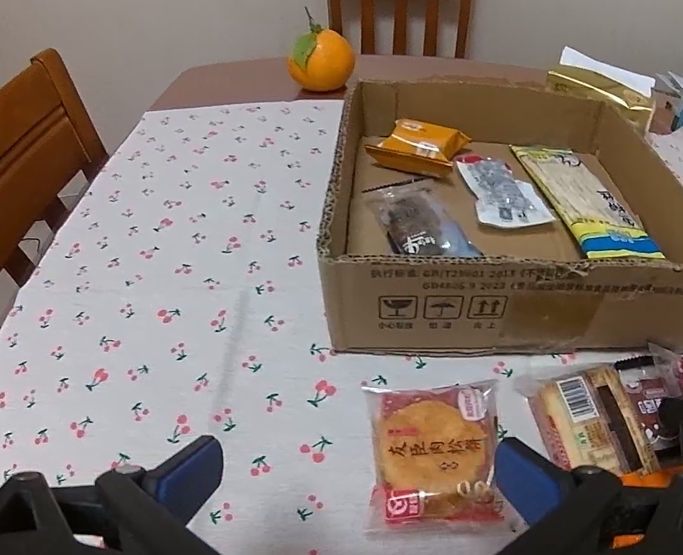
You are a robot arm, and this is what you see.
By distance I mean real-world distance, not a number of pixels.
measured distance the spot at pixel (587,414) to the spot at pixel (360,263) = 5.7 inches
barcoded packet (x, y) = (585,422)
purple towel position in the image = not visible
